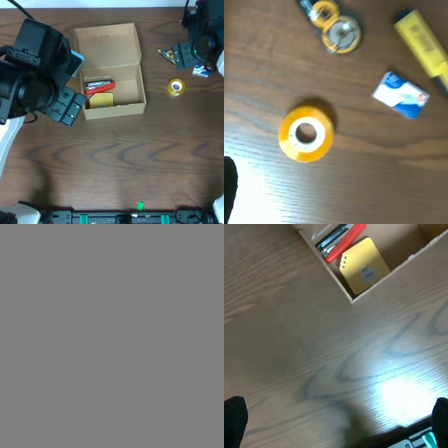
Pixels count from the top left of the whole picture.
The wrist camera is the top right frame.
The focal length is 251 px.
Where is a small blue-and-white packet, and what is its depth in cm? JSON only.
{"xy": [402, 95], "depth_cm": 26.9}
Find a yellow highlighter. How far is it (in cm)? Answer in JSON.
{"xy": [429, 54], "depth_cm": 27.5}
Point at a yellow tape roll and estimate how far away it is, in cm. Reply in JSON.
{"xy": [305, 134], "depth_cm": 27.2}
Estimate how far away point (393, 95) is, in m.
0.268
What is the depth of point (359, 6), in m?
0.278
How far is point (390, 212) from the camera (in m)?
0.286
